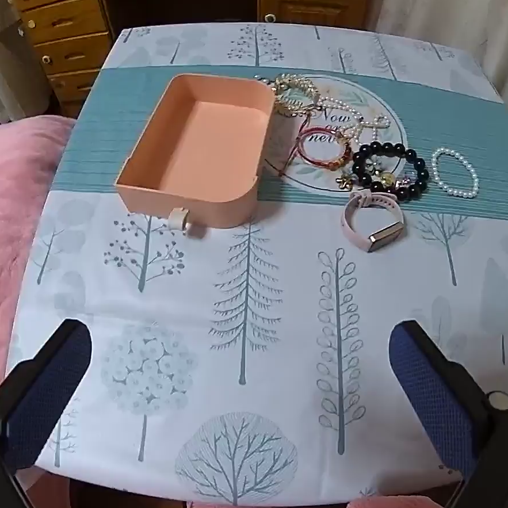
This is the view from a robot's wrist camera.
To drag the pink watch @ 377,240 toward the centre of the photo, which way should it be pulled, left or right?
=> left
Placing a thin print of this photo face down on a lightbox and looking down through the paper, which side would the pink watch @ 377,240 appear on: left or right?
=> left
